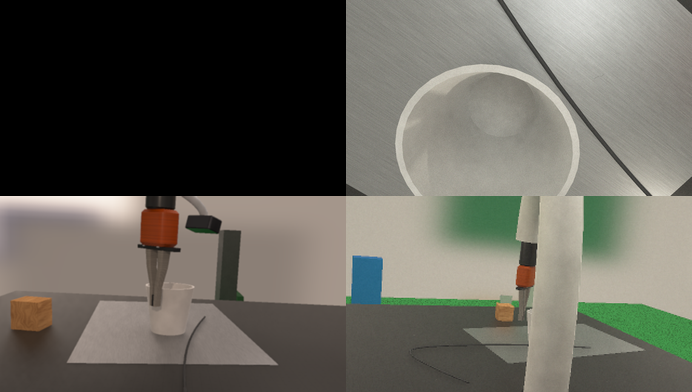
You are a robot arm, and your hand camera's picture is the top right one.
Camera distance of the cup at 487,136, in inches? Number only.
6.9
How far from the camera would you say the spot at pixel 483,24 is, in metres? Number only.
0.160
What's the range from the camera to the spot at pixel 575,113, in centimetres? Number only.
17.6
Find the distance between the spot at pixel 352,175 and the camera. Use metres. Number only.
0.194
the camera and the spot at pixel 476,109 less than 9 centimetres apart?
no
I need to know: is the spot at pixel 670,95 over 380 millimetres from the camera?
no
